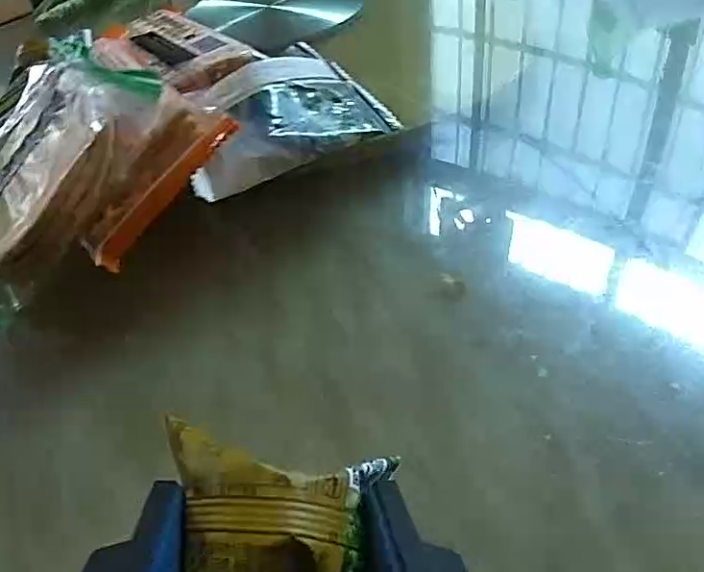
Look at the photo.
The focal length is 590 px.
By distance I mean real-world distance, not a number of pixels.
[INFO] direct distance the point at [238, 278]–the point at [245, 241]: 20 mm
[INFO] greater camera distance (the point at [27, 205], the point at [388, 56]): the point at [388, 56]
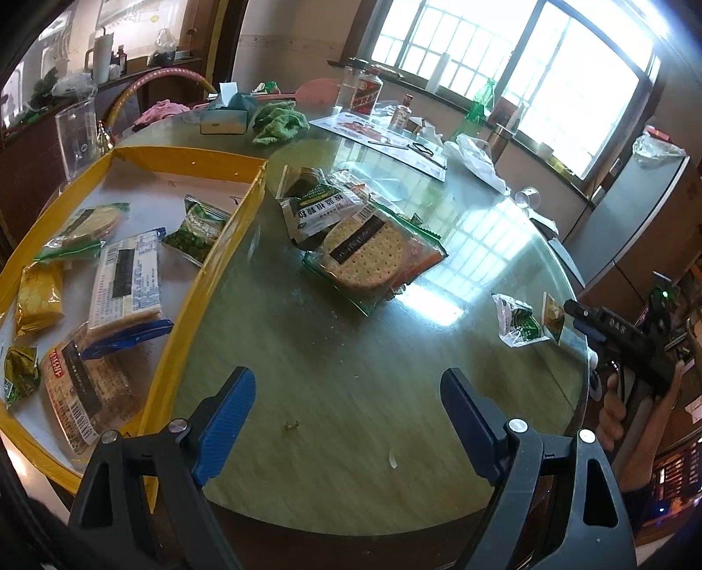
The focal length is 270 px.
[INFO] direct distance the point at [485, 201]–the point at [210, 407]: 628 mm
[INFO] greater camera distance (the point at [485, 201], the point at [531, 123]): the point at [531, 123]
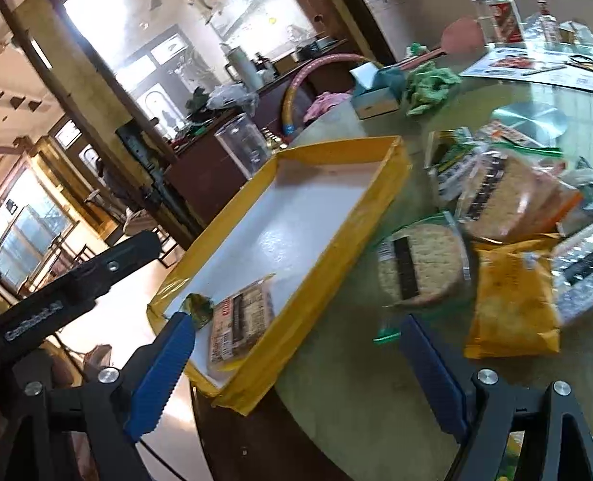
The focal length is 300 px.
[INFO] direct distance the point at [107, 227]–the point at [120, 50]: 3969 mm
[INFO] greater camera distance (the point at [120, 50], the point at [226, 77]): the point at [226, 77]
